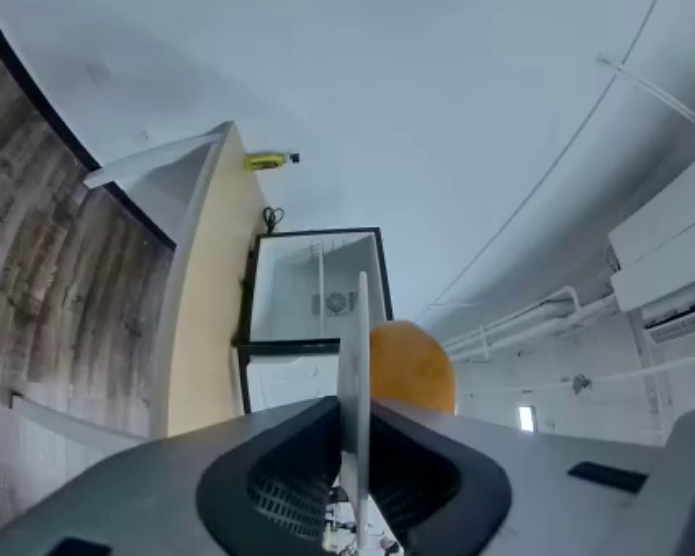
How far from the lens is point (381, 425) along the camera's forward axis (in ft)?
0.284

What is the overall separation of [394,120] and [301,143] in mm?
338

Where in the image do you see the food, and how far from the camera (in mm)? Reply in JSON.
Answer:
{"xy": [414, 370], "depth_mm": 148}

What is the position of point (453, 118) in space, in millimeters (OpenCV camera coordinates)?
(376, -559, 743)

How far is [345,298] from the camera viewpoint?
3.157 feet

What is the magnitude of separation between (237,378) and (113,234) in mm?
973

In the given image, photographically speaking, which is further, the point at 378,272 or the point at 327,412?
the point at 378,272

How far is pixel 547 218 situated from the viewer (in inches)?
50.54

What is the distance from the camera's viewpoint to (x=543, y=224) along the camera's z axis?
1.346 metres

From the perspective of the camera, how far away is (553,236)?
1.477 m

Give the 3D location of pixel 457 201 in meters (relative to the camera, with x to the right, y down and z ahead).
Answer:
(0.554, -0.383, 1.164)

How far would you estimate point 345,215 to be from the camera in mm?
1225

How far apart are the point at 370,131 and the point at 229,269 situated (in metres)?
0.661

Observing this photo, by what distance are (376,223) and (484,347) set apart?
2153mm

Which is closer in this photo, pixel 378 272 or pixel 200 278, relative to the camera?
pixel 200 278

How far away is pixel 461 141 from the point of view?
832 mm

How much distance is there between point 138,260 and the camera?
1.071 m

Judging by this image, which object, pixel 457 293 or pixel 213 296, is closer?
pixel 213 296

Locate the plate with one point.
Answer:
[360,344]
